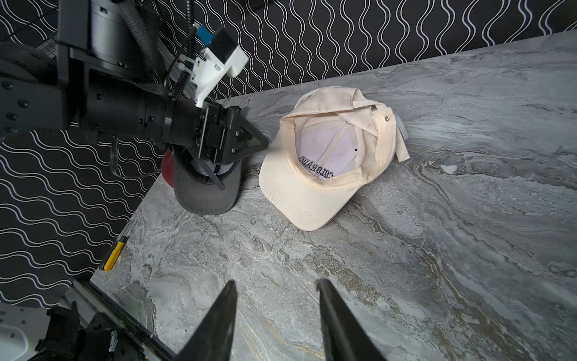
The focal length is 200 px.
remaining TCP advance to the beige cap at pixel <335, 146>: 29.8 cm
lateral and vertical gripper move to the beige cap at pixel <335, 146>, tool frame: Right by 10.1 cm, down by 3.2 cm
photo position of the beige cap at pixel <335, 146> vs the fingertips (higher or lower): Higher
